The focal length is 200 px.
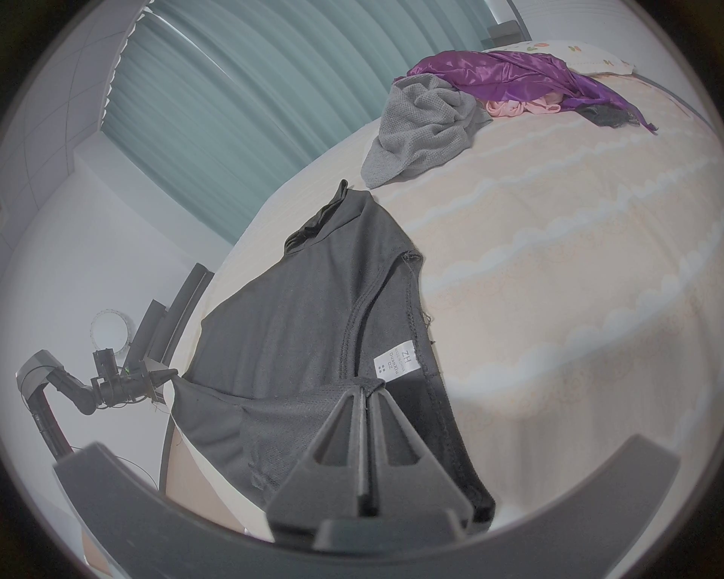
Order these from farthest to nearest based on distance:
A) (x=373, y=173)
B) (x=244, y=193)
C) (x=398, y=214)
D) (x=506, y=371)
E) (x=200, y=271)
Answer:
(x=200, y=271) > (x=244, y=193) > (x=373, y=173) > (x=398, y=214) > (x=506, y=371)

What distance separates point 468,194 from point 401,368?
0.569 feet

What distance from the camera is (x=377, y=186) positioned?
0.286 m

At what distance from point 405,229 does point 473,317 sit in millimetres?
117

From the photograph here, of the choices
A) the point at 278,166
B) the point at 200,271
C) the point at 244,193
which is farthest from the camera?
the point at 200,271

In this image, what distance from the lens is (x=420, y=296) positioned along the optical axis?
0.144 meters

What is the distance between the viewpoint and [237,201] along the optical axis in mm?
1732

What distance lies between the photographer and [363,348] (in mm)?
143

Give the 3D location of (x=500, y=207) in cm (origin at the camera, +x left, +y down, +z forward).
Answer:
(-11.9, -7.1, 13.8)

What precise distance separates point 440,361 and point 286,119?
5.651ft

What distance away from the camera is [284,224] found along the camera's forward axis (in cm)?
48.0

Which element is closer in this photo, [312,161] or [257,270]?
[257,270]

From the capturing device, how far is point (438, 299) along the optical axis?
134 mm

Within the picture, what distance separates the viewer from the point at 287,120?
1.096 metres

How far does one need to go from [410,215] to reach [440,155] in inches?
4.16

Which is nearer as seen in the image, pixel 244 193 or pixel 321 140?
pixel 321 140

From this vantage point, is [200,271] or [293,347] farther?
[200,271]

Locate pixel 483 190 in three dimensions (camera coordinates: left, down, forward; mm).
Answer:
(-118, -96, 158)

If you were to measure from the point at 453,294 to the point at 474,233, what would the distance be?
0.058m

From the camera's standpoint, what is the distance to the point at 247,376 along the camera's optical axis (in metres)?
0.209

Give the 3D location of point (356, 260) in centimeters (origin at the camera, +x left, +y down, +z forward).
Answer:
(0.5, -3.1, 20.2)

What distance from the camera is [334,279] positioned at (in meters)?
0.211

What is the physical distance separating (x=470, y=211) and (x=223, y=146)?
6.782 feet
